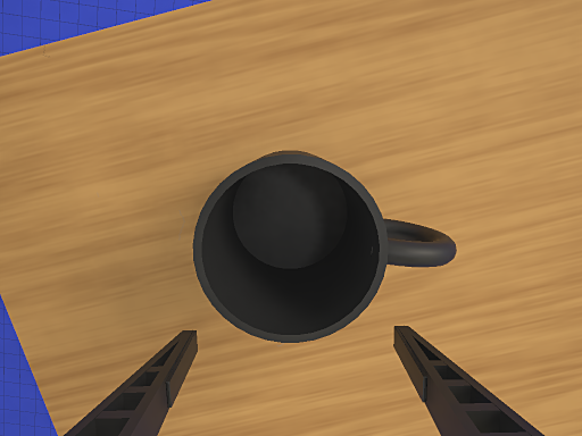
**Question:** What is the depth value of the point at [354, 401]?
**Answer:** From the look of it, the point at [354, 401] is 23.4 centimetres from the camera.

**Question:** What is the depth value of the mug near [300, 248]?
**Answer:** From the look of it, the mug near [300, 248] is 21.2 centimetres from the camera.

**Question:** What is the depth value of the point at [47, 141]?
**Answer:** From the look of it, the point at [47, 141] is 20.5 centimetres from the camera.

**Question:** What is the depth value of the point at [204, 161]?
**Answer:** From the look of it, the point at [204, 161] is 20.7 centimetres from the camera.

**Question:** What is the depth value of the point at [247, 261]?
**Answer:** From the look of it, the point at [247, 261] is 19.7 centimetres from the camera.

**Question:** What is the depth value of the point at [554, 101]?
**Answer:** From the look of it, the point at [554, 101] is 20.2 centimetres from the camera.

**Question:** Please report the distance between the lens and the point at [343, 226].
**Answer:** From where the picture was taken, the point at [343, 226] is about 21.0 centimetres away.

